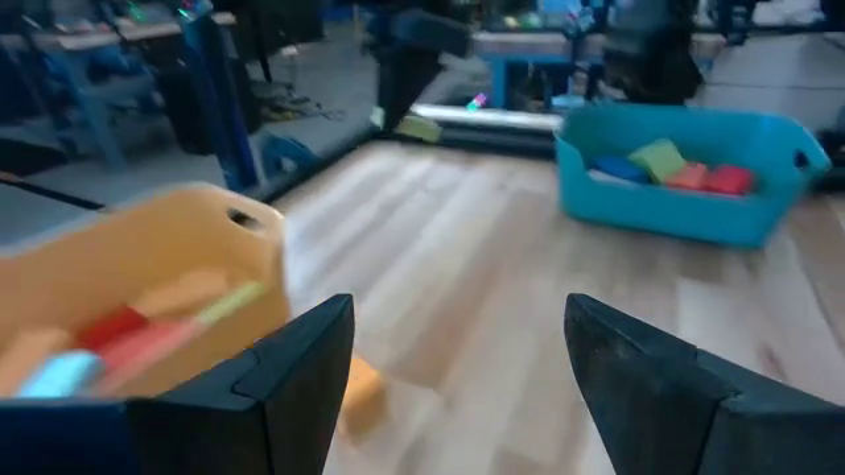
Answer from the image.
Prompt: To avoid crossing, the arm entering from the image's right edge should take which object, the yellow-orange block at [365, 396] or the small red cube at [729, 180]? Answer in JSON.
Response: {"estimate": "the small red cube"}

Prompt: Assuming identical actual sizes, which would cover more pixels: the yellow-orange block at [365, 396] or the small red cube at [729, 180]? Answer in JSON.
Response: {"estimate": "the yellow-orange block"}

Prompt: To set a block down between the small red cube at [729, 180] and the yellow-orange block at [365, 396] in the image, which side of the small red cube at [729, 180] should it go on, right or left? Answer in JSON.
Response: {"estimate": "left"}

